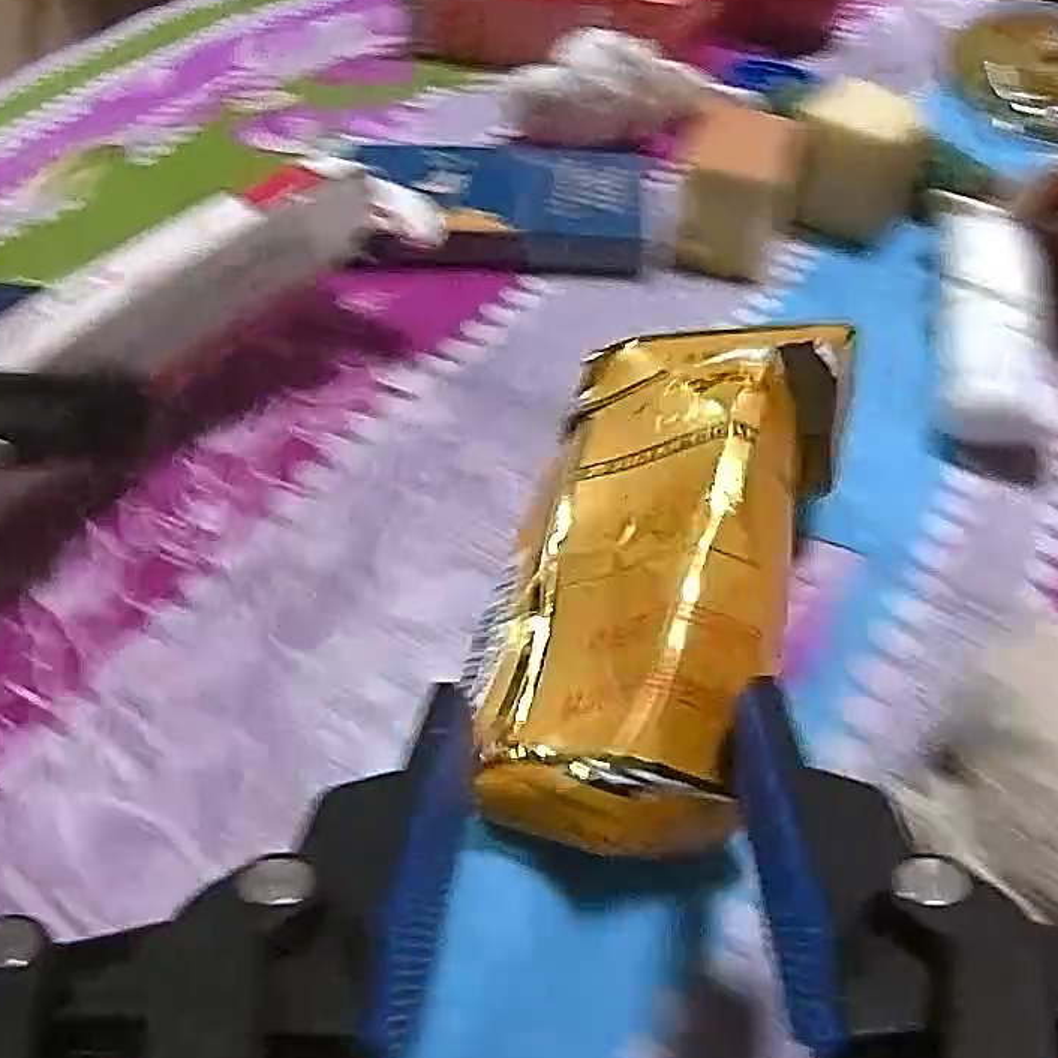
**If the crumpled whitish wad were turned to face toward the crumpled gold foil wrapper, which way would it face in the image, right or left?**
left

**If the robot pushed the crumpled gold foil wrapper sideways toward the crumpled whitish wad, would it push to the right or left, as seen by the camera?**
right

